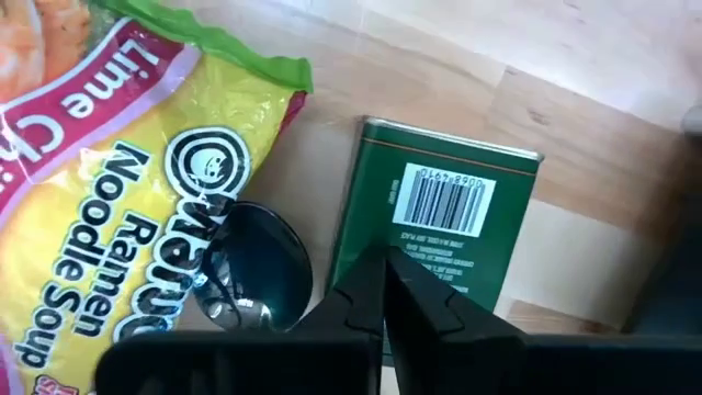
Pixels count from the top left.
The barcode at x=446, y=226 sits 0.111 m from the camera.
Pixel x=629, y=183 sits 0.150 m from the camera.
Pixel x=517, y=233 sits 0.115 m from the camera.
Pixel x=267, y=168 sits 0.136 m from the camera.
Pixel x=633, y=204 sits 0.152 m from the camera.
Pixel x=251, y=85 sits 0.103 m from the camera.
